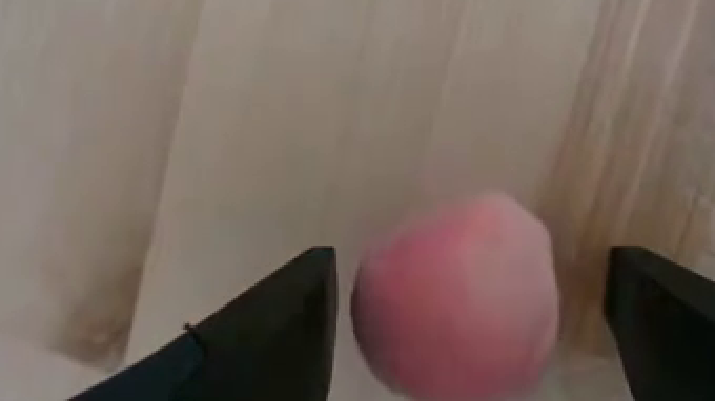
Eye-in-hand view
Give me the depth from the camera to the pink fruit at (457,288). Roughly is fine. 4 inches
